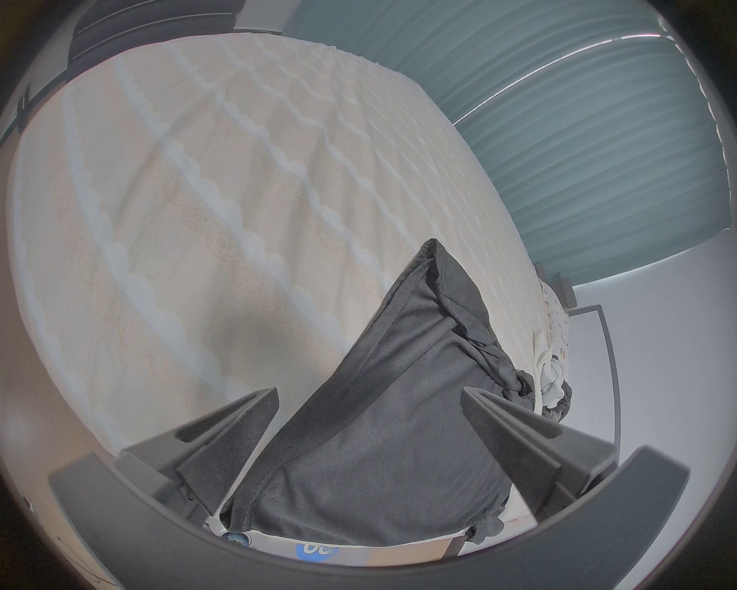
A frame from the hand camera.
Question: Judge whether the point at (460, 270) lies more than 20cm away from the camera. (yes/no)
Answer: Yes.

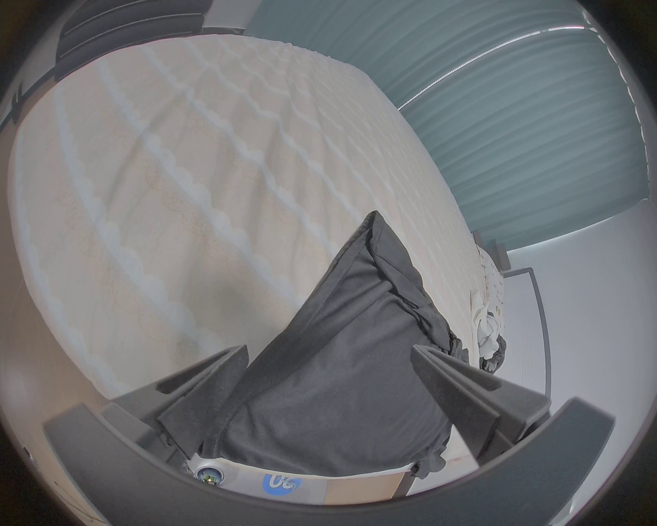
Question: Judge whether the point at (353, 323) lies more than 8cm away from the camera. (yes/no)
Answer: Yes.

